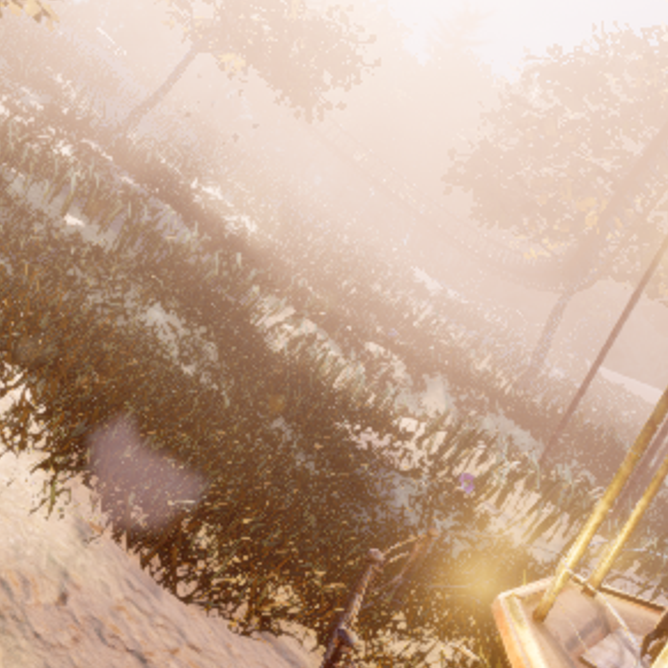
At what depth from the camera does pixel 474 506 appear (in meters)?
14.1

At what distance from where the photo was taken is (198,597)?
19.1 feet

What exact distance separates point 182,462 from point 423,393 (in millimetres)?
20176

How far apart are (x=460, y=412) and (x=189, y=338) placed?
15.1 m

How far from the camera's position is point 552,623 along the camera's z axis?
23.0 feet

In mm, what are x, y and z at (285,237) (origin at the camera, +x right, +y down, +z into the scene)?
(-2701, -4897, 37264)

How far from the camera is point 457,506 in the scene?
13987mm

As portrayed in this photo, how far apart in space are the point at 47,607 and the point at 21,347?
2.94 m

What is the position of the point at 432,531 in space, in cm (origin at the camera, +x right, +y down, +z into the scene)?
(110, 239, 935)

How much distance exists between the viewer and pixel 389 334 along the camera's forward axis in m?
30.9

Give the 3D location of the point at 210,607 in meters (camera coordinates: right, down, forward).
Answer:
(-0.99, 2.11, 5.62)

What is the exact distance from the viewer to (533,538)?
14.2 meters

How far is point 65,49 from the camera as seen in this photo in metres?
42.1

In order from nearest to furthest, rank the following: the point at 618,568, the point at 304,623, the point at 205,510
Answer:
the point at 205,510, the point at 304,623, the point at 618,568

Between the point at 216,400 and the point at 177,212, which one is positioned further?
the point at 177,212

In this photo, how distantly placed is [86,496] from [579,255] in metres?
36.4

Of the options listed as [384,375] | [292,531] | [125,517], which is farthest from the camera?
[384,375]

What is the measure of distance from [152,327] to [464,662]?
22.9ft

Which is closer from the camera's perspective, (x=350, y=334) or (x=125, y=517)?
(x=125, y=517)

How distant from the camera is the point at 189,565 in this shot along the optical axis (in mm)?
5900

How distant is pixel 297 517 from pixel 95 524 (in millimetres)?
4871

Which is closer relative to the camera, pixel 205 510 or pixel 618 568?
pixel 205 510

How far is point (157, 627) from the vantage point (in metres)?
4.96
